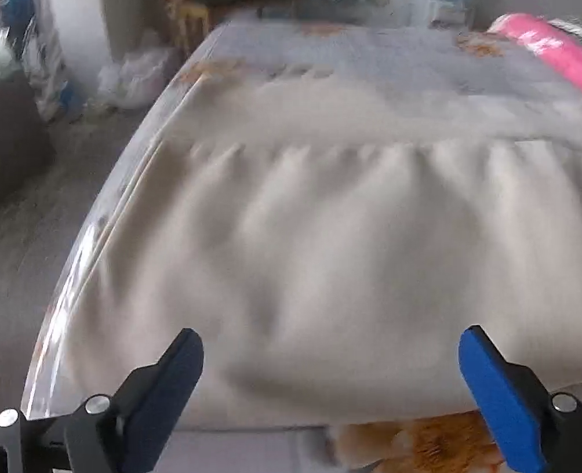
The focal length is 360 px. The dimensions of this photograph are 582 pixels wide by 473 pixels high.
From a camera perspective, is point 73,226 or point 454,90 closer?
point 454,90

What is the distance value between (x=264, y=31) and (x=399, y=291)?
517 millimetres

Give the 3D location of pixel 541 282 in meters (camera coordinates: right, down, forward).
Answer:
(0.125, 0.023, 0.146)

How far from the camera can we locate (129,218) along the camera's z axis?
0.190m

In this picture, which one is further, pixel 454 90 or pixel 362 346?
pixel 454 90

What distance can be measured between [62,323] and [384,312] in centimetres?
18.1

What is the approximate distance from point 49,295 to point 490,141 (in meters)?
0.991

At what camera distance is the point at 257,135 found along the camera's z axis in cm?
23.4

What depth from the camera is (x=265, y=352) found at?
141mm

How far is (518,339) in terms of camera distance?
132 mm

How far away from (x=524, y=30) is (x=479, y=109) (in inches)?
25.61

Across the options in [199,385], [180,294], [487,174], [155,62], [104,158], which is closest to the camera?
[199,385]

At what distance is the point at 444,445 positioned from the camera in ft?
0.423

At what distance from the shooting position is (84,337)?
144 mm

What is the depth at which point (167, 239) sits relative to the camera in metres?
0.185

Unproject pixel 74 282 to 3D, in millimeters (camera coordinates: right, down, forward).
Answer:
(-140, 28, 198)

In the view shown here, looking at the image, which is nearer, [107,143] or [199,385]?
[199,385]

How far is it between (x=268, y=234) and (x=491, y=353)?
12.0 centimetres

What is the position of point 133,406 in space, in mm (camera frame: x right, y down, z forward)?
(-37, 38, 70)

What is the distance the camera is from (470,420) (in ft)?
0.441

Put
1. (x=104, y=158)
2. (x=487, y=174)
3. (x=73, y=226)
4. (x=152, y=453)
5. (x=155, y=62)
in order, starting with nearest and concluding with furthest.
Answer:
(x=152, y=453)
(x=487, y=174)
(x=73, y=226)
(x=104, y=158)
(x=155, y=62)

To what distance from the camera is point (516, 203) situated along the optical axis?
0.553ft

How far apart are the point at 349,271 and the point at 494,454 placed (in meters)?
0.113
